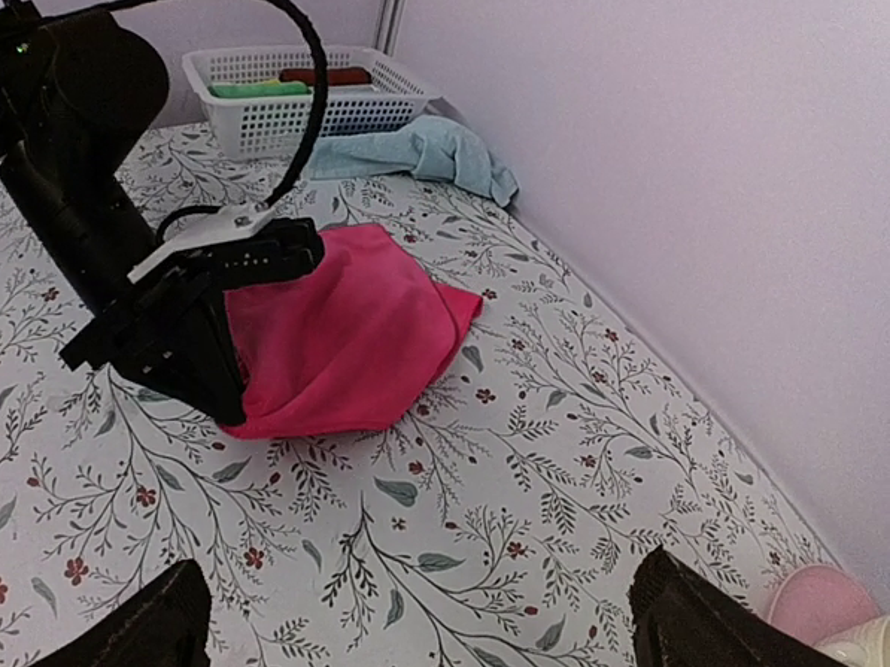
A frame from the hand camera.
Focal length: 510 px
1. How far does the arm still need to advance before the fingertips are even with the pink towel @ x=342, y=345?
Approximately 271 mm.
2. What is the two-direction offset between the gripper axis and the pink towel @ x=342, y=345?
54 mm left; 81 mm down.
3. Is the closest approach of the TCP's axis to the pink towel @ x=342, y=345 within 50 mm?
no
